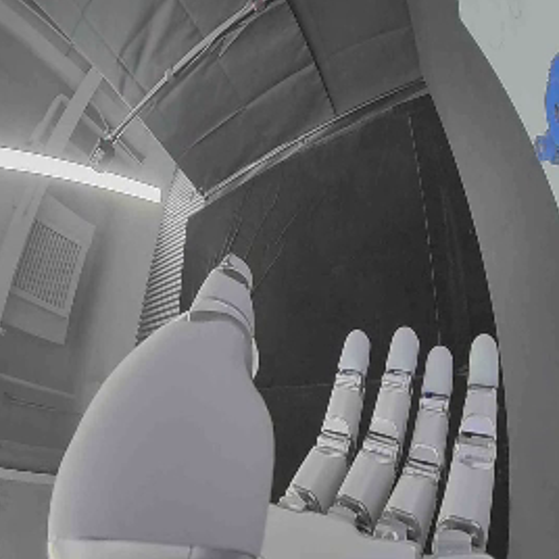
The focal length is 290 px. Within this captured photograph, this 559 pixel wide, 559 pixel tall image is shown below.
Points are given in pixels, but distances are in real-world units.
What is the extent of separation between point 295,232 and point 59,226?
1.747 m

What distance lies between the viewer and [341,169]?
3.209 ft

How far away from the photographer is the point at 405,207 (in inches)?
31.66

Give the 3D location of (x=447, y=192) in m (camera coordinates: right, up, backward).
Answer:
(0.479, 0.215, -0.743)

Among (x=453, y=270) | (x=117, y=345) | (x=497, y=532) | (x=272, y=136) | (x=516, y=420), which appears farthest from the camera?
(x=117, y=345)

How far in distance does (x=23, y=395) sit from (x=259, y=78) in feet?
6.232

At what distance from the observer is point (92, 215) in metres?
1.918

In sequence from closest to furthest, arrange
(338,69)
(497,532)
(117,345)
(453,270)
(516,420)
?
1. (516,420)
2. (497,532)
3. (453,270)
4. (338,69)
5. (117,345)

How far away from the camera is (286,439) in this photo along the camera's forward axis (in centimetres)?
79.0

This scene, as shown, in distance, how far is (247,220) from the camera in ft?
3.810

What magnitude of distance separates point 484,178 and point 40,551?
2.191 metres

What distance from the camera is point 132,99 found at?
44.14 inches

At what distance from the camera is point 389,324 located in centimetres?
74.3

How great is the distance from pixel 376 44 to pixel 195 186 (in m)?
1.014

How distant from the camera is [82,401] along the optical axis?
1509mm

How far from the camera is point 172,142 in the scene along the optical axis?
51.52 inches

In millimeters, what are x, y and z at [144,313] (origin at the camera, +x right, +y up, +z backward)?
(-731, -132, -1448)

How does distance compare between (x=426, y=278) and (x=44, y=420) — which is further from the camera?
(x=44, y=420)

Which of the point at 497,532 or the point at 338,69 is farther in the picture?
the point at 338,69

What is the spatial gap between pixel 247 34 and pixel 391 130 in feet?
1.957

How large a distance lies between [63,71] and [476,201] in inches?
110.14

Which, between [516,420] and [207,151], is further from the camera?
[207,151]

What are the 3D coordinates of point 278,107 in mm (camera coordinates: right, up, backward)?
(-1, 584, -1150)
